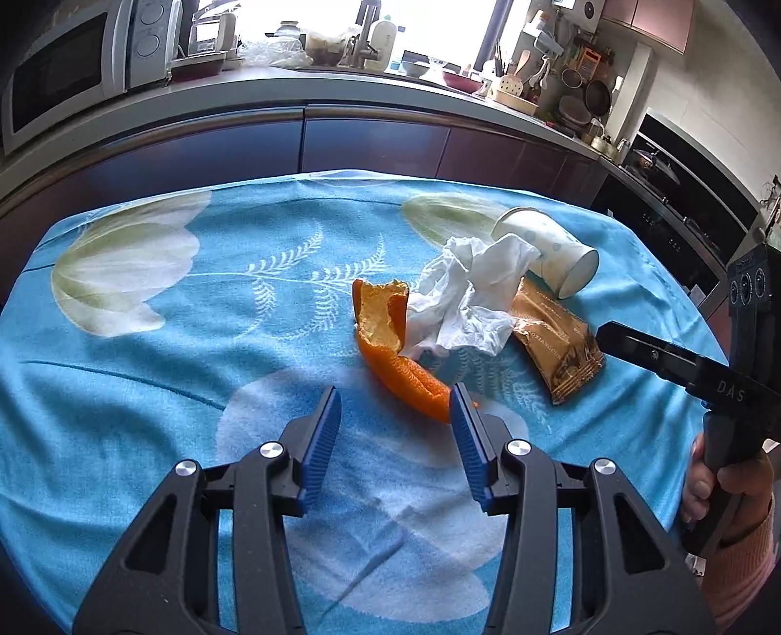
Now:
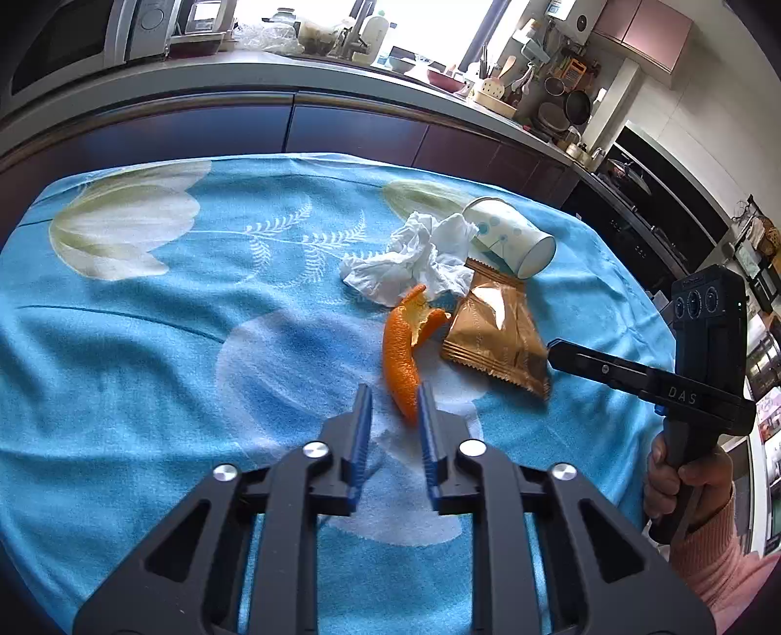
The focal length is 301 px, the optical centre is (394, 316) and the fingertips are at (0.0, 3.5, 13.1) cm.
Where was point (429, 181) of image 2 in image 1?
[454, 193]
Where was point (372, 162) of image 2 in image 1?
[389, 177]
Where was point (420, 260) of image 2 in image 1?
[450, 304]
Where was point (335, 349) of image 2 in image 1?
[350, 412]
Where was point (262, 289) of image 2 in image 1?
[265, 343]
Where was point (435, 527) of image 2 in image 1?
[460, 602]
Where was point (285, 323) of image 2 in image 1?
[292, 385]
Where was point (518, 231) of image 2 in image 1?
[557, 245]
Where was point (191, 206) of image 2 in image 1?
[190, 244]
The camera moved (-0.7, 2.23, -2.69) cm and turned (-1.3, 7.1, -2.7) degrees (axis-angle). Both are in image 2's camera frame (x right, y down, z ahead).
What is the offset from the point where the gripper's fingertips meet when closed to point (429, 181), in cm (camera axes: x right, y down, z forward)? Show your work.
Match in image 1: (454, 193)
Lens distortion: small
With the camera's turn undone = (454, 193) rotated by (1.3, -7.1, 2.7) degrees = (422, 189)
Shift in y = 189 - 181 = 8 px, too small to triangulate
Depth: about 30.9 cm
Right of the camera: about 3.9 cm
Down from the camera: about -14.9 cm
From the fingertips = (right, down, depth) - fingertips = (3.9, -14.9, 30.9) - (0.0, 3.5, 13.1) = (3.9, -18.4, 17.8) cm
Is that point where the fingertips would close? no
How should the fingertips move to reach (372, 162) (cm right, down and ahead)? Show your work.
Match in image 1: (389, 177)
Lens distortion: too large to triangulate
Depth: about 29.3 cm
Right of the camera: about -2.3 cm
Down from the camera: about -16.4 cm
From the fingertips = (right, down, depth) - fingertips = (-2.3, -16.4, 29.3) - (0.0, 3.5, 13.1) = (-2.3, -19.9, 16.2) cm
Is that point where the fingertips would close? no
